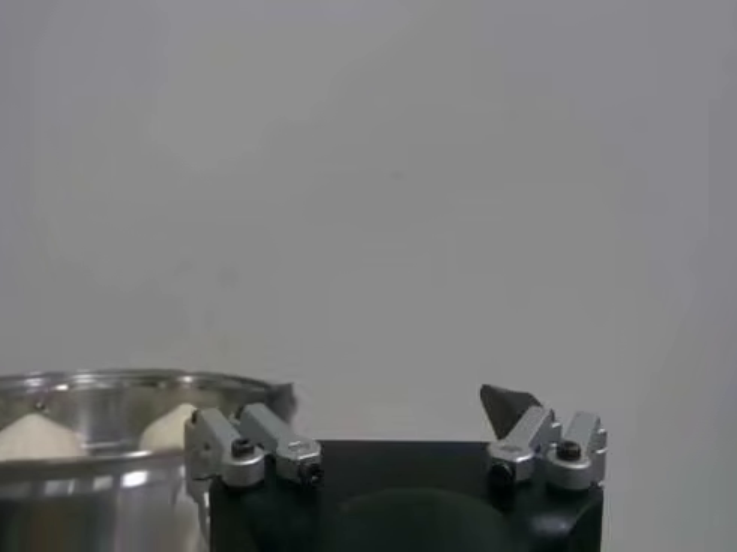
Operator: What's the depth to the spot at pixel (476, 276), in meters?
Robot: It's roughly 0.571 m from the lens.
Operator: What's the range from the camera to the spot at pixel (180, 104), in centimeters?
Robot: 70.9 cm or so.
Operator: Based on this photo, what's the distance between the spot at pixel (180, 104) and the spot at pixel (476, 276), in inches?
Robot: 19.3 in
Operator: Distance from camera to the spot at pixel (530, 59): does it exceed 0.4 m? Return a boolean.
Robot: True
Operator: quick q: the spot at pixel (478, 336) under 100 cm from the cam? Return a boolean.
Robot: True
